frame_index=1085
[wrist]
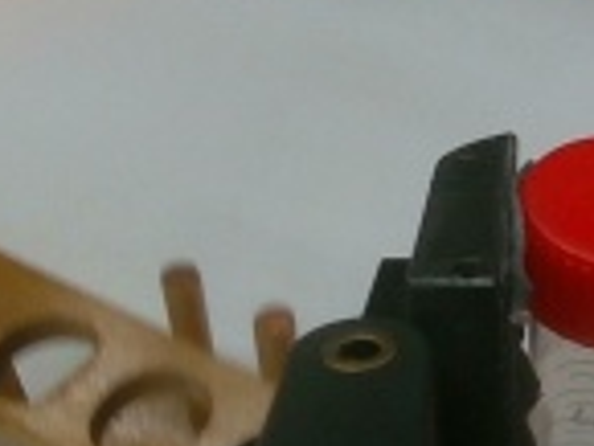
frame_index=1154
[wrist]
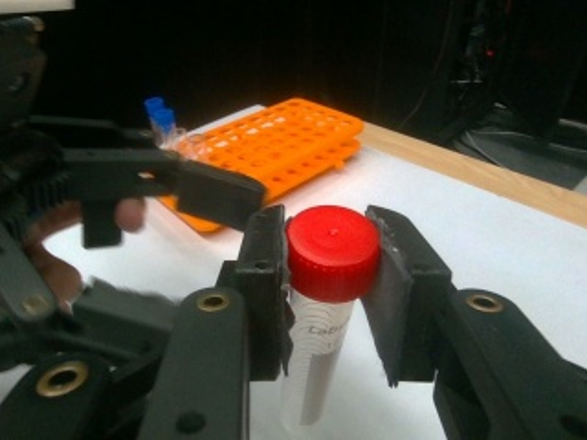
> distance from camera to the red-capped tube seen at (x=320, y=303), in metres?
0.089 m
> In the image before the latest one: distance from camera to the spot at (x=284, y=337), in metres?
0.217 m
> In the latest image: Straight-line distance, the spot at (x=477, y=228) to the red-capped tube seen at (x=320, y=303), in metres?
0.344 m
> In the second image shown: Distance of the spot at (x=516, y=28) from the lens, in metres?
1.765 m
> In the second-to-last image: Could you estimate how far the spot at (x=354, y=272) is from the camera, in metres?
0.328 m
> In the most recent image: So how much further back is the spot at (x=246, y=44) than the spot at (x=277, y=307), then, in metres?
1.298 m
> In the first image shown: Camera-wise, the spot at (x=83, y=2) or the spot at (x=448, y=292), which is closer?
the spot at (x=448, y=292)
